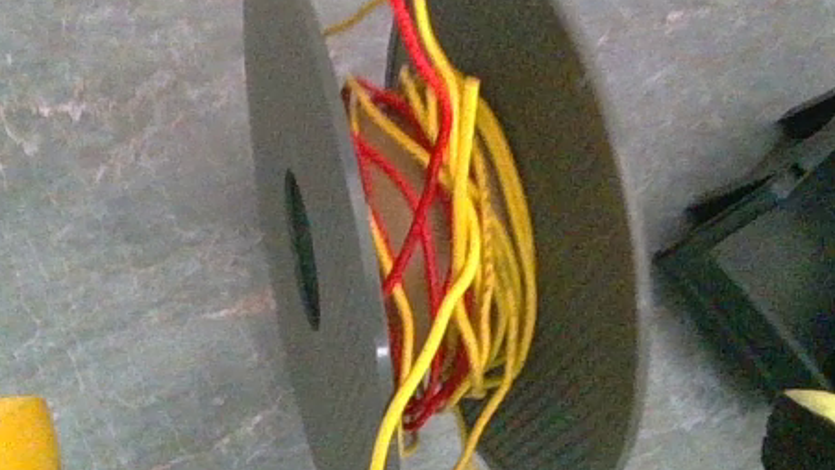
Prompt: In the wrist view, how should the gripper be shifted to sit in line with the spool? No need to be exact.
Response: right by 4 cm, down by 7 cm

Prompt: How far does the hand need to go straight ahead to be even with the spool? No need to be exact.
Response: approximately 7 cm

